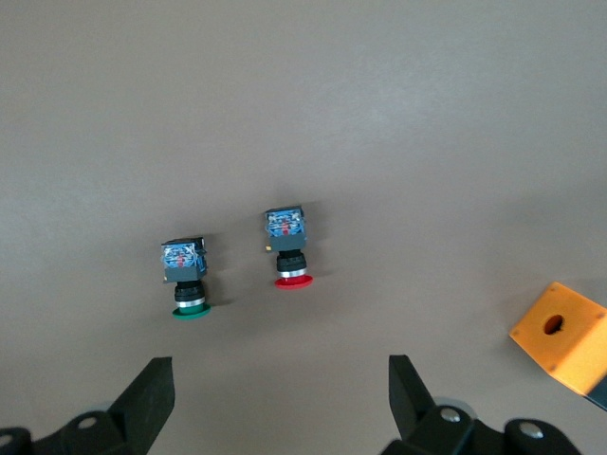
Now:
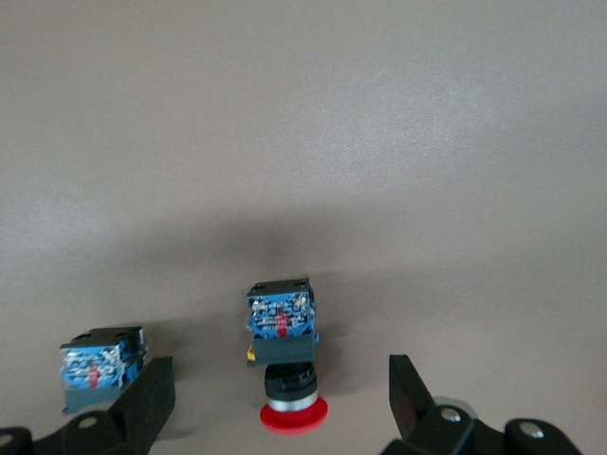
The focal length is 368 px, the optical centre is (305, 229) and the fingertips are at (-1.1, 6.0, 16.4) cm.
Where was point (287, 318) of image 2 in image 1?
[288, 224]
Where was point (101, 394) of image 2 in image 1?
[185, 270]
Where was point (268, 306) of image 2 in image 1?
[277, 218]
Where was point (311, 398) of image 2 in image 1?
[303, 270]
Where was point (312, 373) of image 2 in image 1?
[303, 257]
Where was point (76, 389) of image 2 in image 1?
[171, 268]
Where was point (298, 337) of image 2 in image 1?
[294, 235]
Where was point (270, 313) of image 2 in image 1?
[279, 221]
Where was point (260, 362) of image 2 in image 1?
[273, 250]
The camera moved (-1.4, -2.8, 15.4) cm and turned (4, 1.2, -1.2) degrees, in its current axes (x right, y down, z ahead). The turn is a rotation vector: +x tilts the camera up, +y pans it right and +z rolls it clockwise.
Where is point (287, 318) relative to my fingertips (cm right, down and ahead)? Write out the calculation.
In image 1: (288, 224)
Lens distortion: small
With the camera's turn undone = (288, 224) rotated by (-4, -1.2, 1.2) degrees = (280, 249)
Shift in y = 249 - 318 = -69 px
Pixels from centre = 249 - 229 = 20 px
Depth = (focal length * move down - pixels from centre * move ahead) / shift = (368 * (-2.8) - 20 * 15.4) / (-69) = (-1030.4 - 308) / (-69) = -1338.4 / (-69) = 19.4 cm
Right of the camera = (x - centre x) * depth / focal length = (287 - 305) * 19.4 / 368 = -0.9 cm
Down from the camera = (y - centre y) * depth / focal length = (318 - 229) * 19.4 / 368 = 4.7 cm
Offset = (right, down, depth) - fingertips = (-0.9, 4.7, 19.4) - (-1.1, 6.0, 16.4) = (0.2, -1.3, 3.0) cm
Between the fingers? no
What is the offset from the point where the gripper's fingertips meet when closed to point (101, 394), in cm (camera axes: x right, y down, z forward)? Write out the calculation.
In image 1: (185, 270)
Lens distortion: small
With the camera's turn undone = (185, 270) rotated by (-4, -1.2, 1.2) degrees = (174, 294)
Shift in y = 294 - 394 = -100 px
Pixels from centre = 294 - 229 = 65 px
Depth = (focal length * move down - pixels from centre * move ahead) / shift = (368 * (-2.8) - 65 * 15.4) / (-100) = (-1030.4 - 1001) / (-100) = -2031.4 / (-100) = 20.3 cm
Right of the camera ≈ -11.4 cm
Down from the camera ≈ 9.3 cm
Offset = (right, down, depth) - fingertips = (-11.4, 9.3, 20.3) - (-1.1, 6.0, 16.4) = (-10.3, 3.3, 3.9) cm
Between the fingers? no
